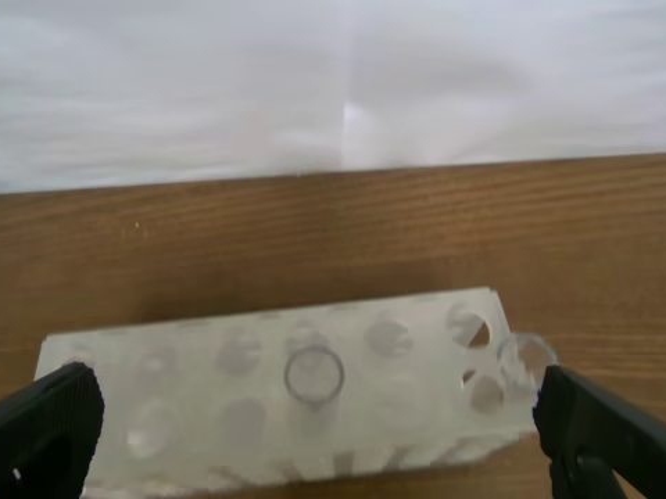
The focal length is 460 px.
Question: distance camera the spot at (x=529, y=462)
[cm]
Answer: Around 23.4 centimeters.

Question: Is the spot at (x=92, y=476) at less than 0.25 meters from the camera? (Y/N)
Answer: Y.

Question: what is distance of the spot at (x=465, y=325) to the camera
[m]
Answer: Around 0.177 meters.

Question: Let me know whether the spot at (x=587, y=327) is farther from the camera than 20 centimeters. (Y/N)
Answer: Y.

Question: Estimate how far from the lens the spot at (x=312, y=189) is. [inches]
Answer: Around 12.9 inches.

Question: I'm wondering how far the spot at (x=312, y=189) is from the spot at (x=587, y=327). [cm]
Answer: Around 19.6 centimeters.

